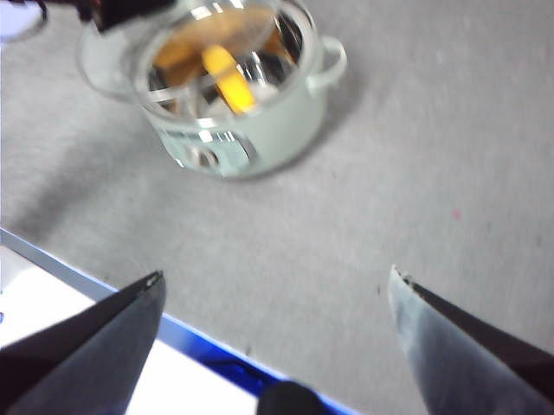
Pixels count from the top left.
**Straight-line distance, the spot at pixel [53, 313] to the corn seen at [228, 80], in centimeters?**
37.4 cm

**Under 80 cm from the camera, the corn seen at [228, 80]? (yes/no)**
yes

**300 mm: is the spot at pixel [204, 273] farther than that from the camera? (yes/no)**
yes

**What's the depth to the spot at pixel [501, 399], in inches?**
3.1 in

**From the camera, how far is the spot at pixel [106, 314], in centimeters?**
9.5 cm

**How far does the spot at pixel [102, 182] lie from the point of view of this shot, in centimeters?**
58.5 cm

